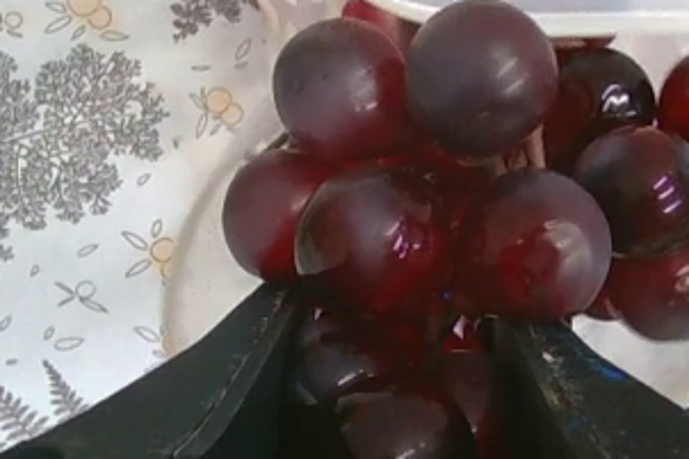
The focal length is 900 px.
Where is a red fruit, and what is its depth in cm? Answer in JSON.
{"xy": [268, 197], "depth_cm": 12.4}
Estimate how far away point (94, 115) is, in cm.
32.6
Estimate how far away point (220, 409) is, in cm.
8.7
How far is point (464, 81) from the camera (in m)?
0.114
